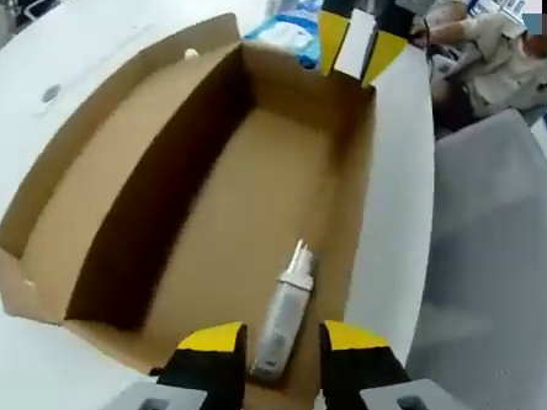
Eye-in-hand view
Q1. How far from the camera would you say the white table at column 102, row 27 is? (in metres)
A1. Depth: 0.370 metres.

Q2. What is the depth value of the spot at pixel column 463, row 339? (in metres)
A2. Depth: 0.199 metres.

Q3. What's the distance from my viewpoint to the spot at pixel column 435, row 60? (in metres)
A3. 0.884 metres from the camera.

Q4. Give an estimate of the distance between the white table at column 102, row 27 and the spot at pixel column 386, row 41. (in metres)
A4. roughly 0.573 metres

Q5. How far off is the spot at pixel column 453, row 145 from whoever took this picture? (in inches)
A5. Its depth is about 12.8 inches.

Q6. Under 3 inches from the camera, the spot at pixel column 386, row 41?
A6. No.

